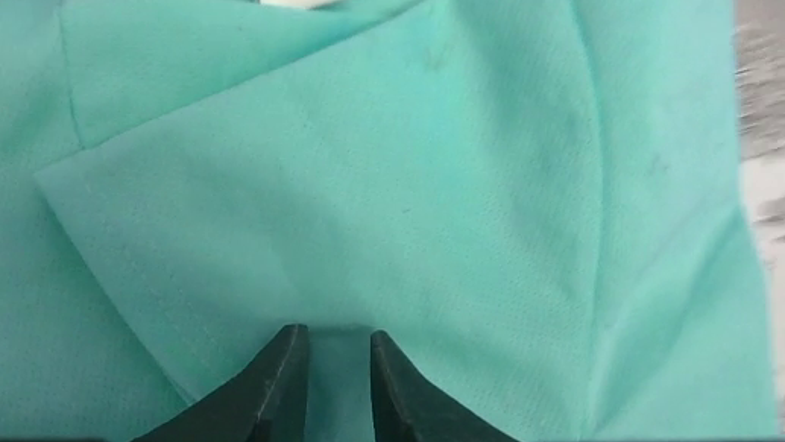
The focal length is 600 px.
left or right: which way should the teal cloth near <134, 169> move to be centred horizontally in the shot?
right
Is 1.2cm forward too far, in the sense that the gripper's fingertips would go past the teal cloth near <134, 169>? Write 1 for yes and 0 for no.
0
